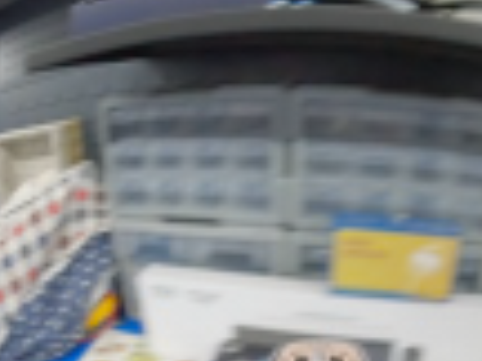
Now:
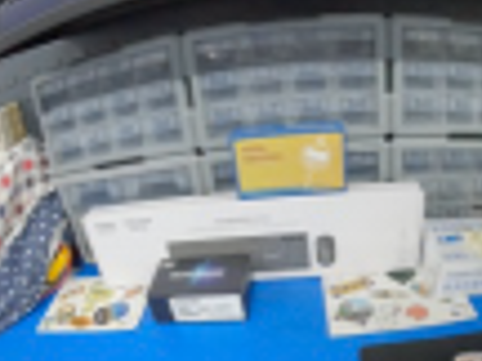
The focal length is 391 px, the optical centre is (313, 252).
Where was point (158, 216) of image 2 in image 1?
[229, 293]
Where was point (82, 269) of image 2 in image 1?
[125, 324]
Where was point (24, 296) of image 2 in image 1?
[55, 340]
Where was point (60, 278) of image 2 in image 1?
[99, 328]
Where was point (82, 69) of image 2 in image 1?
[165, 102]
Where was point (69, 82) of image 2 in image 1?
[146, 114]
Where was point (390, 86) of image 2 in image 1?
out of view
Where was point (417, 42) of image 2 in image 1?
out of view
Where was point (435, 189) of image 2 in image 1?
out of view
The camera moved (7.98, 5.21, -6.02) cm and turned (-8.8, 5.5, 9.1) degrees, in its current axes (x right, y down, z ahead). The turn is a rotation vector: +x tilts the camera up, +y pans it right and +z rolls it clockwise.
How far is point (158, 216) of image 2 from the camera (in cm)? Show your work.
Same point in image 1: (229, 293)
Lens distortion: too large to triangulate
Depth ≈ 55.9 cm
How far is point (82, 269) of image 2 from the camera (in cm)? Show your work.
Same point in image 1: (125, 324)
Lens distortion: too large to triangulate
Depth ≈ 68.2 cm
